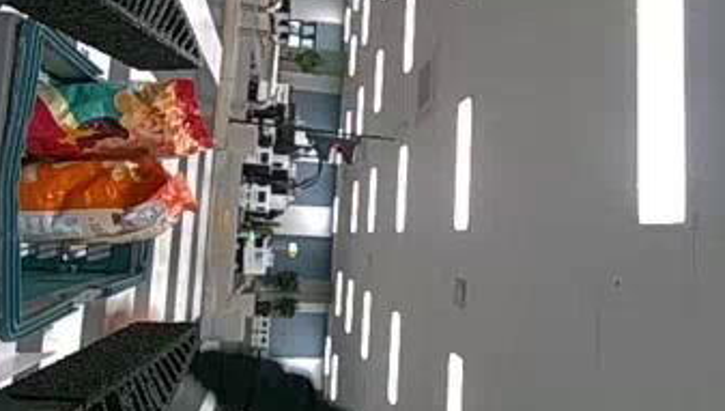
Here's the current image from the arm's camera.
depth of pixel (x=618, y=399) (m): 2.2
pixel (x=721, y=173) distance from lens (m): 1.7
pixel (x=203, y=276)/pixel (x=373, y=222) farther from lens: pixel (x=373, y=222)
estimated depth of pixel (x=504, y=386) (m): 3.4
